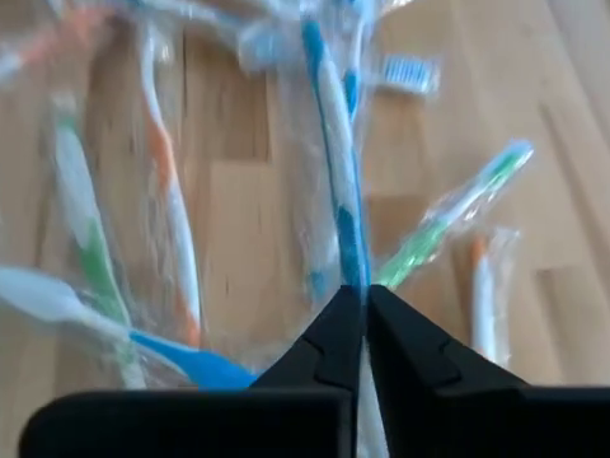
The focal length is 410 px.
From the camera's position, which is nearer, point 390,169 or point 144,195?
point 144,195

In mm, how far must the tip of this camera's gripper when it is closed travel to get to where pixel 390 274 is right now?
92

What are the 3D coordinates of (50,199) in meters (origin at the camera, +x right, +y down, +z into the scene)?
(-0.108, -0.013, 0.180)

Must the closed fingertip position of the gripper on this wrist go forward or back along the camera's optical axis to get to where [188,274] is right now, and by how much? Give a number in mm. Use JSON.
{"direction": "forward", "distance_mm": 69}

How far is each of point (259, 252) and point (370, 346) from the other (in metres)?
0.108

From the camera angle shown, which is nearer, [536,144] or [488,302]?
[488,302]

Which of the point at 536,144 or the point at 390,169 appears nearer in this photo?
the point at 390,169

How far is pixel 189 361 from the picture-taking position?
0.525ft

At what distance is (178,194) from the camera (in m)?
0.191

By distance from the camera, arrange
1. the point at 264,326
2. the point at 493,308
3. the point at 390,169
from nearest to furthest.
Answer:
the point at 264,326 → the point at 493,308 → the point at 390,169

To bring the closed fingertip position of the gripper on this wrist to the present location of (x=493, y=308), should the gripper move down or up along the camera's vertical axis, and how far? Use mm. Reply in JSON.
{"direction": "down", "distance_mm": 21}

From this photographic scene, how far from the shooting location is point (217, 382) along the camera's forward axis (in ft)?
0.518

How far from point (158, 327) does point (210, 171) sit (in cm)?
7.6

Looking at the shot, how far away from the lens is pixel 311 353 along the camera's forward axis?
6.8 centimetres

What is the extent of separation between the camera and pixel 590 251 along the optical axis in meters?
0.225

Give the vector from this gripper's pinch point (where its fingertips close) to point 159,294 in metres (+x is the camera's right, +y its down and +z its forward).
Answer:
(-0.076, 0.008, 0.064)

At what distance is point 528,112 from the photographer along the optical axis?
0.257m

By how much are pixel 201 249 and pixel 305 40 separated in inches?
4.91

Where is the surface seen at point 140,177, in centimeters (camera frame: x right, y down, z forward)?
(-7.5, -2.3, 19.2)

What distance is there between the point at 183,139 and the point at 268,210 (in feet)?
0.181

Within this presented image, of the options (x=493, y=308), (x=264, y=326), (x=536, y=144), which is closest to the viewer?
(x=264, y=326)

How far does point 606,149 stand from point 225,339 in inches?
10.45

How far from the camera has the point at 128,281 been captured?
6.81 inches

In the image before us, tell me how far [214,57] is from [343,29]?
75mm

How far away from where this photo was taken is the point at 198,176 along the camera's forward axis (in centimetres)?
19.9

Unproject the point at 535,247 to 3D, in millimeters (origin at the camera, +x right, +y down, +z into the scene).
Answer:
(127, 10, 219)

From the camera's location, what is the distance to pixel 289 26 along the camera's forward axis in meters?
0.220
